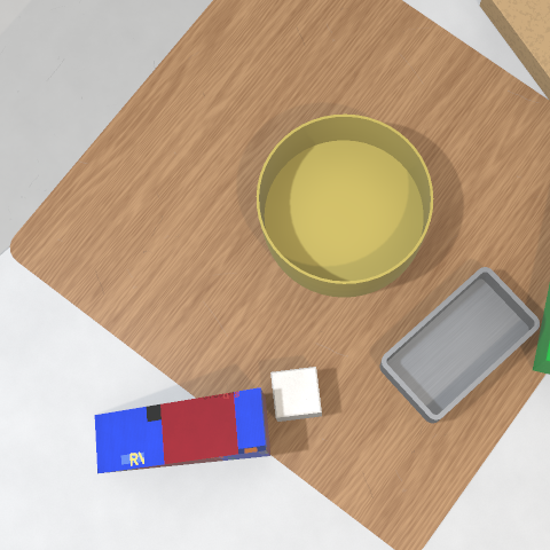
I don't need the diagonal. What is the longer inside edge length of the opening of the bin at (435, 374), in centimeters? 9.6 centimetres
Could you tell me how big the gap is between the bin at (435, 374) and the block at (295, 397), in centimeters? 4.5 centimetres
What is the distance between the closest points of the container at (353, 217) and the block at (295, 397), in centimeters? 5.5 centimetres
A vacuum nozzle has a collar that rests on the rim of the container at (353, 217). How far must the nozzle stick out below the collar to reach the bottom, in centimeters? 4.5 centimetres
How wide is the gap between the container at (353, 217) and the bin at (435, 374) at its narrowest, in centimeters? 3.6 centimetres
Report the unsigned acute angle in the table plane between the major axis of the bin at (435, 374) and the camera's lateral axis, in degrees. 41 degrees
